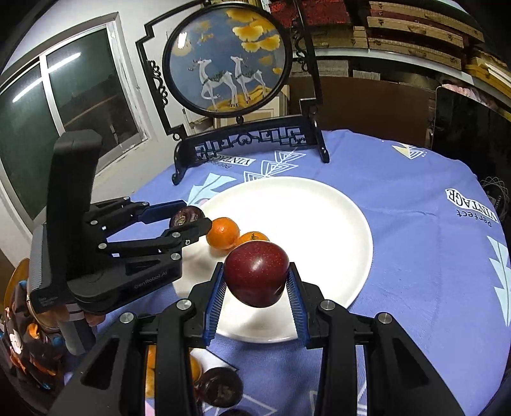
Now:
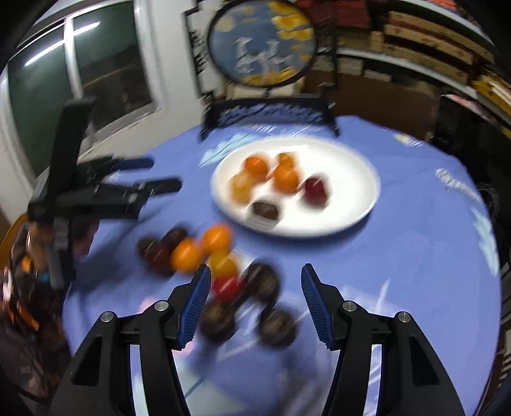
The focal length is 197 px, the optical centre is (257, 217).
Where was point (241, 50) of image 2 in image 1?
[203, 73]
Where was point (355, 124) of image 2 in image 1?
[347, 139]
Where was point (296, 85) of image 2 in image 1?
[280, 97]
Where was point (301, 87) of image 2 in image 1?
[287, 99]
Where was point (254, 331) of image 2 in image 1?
out of view
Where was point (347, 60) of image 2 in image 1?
[331, 63]
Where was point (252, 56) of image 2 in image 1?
[217, 79]
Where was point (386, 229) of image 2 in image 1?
[381, 302]
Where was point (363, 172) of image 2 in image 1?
[355, 222]
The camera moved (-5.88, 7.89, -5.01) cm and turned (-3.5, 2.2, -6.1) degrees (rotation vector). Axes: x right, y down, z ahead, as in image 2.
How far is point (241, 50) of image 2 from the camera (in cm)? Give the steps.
In image 1: (203, 73)
Lens distortion: too large to triangulate
Estimated depth ≈ 38.2 cm
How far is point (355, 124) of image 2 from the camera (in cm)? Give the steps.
In image 1: (347, 139)
Lens distortion: too large to triangulate
Estimated depth ≈ 51.5 cm
